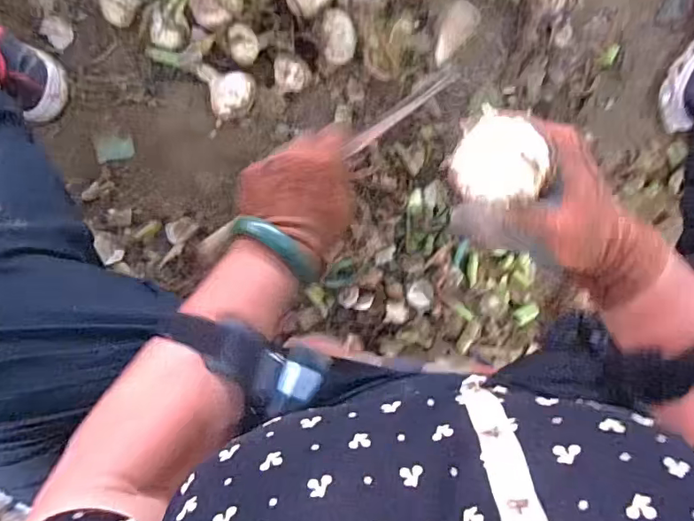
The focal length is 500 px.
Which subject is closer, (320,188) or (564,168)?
(564,168)

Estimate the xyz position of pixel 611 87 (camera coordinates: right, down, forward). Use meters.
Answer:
(0.351, -0.230, 0.668)

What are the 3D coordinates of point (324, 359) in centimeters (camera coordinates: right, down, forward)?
(-1.6, 7.0, 35.4)

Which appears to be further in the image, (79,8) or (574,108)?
(574,108)

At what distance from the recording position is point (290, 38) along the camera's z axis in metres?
0.566

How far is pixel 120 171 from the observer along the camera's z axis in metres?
0.576

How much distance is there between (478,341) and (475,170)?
1.365 ft

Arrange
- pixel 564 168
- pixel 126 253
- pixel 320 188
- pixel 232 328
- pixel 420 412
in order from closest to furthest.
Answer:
pixel 420 412 < pixel 564 168 < pixel 232 328 < pixel 320 188 < pixel 126 253

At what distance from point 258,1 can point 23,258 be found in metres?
0.377

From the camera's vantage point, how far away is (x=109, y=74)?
58.4 centimetres

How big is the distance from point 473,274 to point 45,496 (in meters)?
0.499

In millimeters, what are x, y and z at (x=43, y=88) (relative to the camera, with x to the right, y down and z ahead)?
(-324, -184, 538)

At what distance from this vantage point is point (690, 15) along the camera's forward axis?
0.670 meters

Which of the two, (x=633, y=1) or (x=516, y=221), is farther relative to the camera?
(x=633, y=1)

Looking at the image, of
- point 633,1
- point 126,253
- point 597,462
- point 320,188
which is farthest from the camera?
point 633,1

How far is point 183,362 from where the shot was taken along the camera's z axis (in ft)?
0.995

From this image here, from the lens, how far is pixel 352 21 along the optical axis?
1.800ft

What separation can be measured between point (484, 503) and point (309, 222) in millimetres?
227

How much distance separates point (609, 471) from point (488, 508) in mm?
49

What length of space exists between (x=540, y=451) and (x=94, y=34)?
0.623 m

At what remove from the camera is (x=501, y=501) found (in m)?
0.186

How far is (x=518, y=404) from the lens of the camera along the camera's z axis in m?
0.236

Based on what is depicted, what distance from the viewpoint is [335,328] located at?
59.0cm
